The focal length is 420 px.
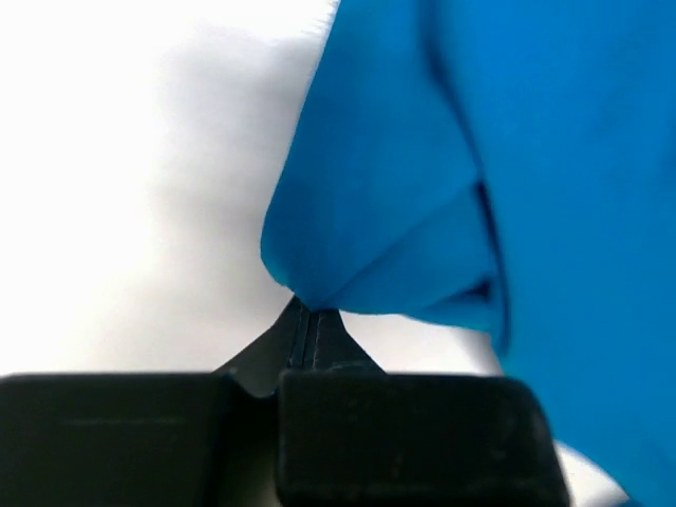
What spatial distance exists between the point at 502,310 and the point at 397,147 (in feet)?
0.352

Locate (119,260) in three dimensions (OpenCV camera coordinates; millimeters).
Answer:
(-116, 2, 228)

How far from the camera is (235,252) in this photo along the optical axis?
22.5 cm

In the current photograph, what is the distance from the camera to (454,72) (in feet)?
0.557

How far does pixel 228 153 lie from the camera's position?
19.9 centimetres

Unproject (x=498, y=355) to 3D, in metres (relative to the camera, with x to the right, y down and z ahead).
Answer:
(0.098, 0.057, 0.242)

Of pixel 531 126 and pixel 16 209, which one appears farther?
pixel 16 209

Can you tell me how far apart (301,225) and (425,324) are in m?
0.103

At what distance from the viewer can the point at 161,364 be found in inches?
10.40

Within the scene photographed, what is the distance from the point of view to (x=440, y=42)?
0.542 ft

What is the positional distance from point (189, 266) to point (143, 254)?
0.026 metres

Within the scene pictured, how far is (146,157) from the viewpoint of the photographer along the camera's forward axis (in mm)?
201

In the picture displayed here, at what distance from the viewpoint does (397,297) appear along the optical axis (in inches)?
8.03

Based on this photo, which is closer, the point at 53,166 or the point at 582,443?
the point at 53,166

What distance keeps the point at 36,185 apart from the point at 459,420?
9.55 inches

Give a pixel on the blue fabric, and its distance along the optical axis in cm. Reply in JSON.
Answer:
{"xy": [349, 243], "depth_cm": 19.3}

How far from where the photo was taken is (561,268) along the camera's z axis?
8.41 inches

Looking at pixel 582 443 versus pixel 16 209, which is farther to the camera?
pixel 582 443
